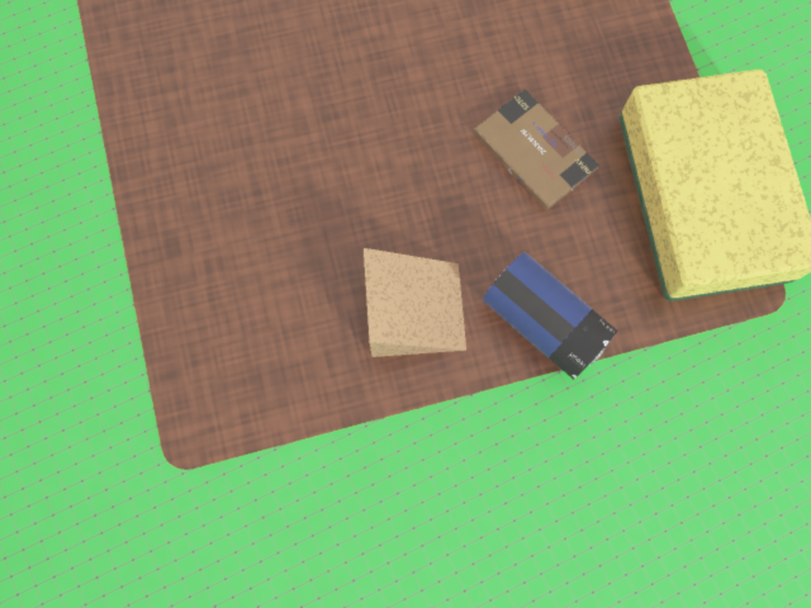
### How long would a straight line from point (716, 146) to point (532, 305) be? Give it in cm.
13.0

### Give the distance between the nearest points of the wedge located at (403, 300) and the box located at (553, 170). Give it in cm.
5.6

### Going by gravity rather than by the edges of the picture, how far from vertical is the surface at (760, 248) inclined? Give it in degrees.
90

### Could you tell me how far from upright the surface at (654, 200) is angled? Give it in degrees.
1

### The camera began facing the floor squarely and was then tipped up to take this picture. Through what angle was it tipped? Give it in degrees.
15

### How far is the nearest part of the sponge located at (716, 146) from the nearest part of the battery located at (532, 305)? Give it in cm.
3.8

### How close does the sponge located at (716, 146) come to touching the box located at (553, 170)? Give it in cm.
1.9

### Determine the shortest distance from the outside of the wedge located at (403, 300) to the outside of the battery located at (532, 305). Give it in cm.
1.3

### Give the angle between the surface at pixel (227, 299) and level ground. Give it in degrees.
0

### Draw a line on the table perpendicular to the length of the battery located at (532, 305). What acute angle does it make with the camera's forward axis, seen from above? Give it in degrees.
43

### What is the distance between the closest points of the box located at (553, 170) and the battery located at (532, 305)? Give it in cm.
3.4

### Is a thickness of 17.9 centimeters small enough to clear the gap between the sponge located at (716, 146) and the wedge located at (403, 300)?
No

